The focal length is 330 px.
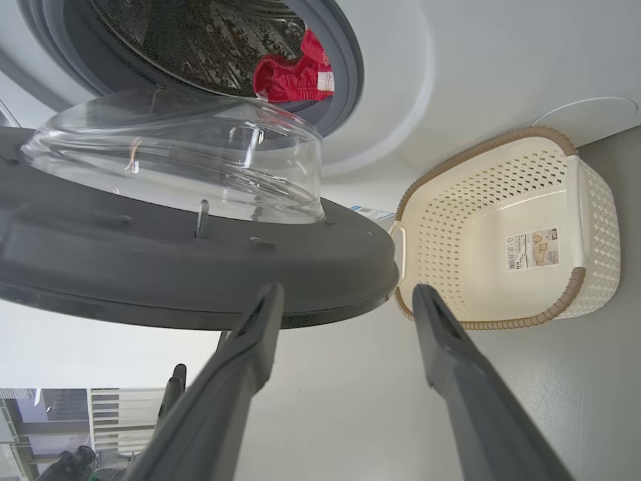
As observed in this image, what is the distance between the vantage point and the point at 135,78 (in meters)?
0.453

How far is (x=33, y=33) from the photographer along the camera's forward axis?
335mm

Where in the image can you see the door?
[143,267]

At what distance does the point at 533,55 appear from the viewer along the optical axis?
11.00 inches

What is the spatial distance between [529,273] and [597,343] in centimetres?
12.7

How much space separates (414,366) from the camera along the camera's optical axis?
2.110 feet

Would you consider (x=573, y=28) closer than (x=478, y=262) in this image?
Yes

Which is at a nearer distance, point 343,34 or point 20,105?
point 343,34

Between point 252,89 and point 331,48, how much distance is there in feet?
0.852

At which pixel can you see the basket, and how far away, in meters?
(464,220), 0.579 meters

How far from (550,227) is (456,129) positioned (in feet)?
0.676

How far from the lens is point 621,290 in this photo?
0.359m

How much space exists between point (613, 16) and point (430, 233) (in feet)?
1.224

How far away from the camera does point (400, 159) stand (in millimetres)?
483

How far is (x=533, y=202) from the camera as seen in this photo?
48.1cm

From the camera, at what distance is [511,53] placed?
0.280m

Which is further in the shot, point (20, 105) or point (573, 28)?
point (20, 105)

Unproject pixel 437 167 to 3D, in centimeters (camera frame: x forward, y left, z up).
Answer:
(48.9, -17.3, 10.8)

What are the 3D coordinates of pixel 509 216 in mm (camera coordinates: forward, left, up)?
(513, -303, 39)
